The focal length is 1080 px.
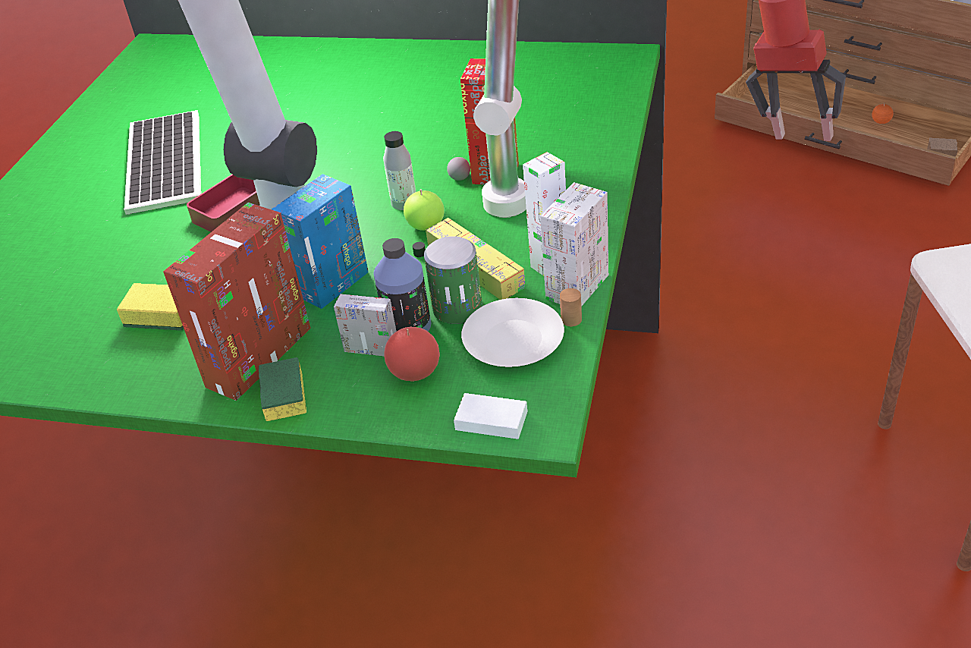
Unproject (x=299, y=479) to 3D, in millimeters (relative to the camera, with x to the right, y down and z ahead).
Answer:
(-414, 345, 2411)

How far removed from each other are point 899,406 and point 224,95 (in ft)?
5.373

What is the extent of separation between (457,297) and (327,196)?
0.783ft

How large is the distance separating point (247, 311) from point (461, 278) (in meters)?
0.297

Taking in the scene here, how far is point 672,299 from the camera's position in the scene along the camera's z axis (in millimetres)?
2755

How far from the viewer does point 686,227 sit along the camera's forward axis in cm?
297.5

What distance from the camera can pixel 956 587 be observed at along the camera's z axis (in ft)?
6.758

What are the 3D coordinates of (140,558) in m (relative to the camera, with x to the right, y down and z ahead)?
(-0.727, 0.493, 2.284)

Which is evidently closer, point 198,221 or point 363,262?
point 363,262

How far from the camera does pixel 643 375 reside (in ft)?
8.394

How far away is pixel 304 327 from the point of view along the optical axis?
1583 millimetres

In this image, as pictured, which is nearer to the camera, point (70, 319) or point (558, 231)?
point (558, 231)

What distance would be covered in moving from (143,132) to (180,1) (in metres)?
0.648

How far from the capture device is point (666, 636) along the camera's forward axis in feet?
6.681

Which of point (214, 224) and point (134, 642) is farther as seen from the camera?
point (134, 642)

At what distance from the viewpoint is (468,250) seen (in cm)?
152.4

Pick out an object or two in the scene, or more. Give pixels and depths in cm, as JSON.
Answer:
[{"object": "plate", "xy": [513, 332], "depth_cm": 154.6}]

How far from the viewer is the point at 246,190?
1.885 metres
